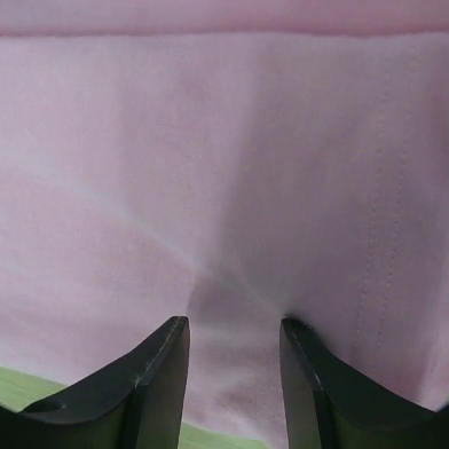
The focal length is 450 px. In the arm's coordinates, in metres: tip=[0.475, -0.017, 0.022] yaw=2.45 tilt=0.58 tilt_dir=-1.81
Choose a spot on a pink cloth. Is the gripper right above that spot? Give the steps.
Pink cloth: at (96, 168)
Going straight down, the gripper lands at: (234, 323)
Gap right in the picture ~ -0.046 m
Gap up in the picture ~ 0.050 m
Picture right, in the arm's axes = (cos(yaw), sin(yaw)) = (cos(2.45), sin(2.45)) = (-0.770, 0.638)
Picture up, in the arm's axes = (-sin(yaw), cos(yaw)) = (-0.638, -0.770)
Move = gap right * picture right + gap up * picture up = -0.046 * (-0.770, 0.638) + 0.050 * (-0.638, -0.770) = (0.004, -0.068) m
Target = tip + move = (0.475, -0.017) + (0.004, -0.068) = (0.479, -0.085) m
Distance to move = sqrt(0.004**2 + (-0.068)**2) = 0.068 m
Lined up (within 0.02 m)? 0.068 >= 0.02, so no
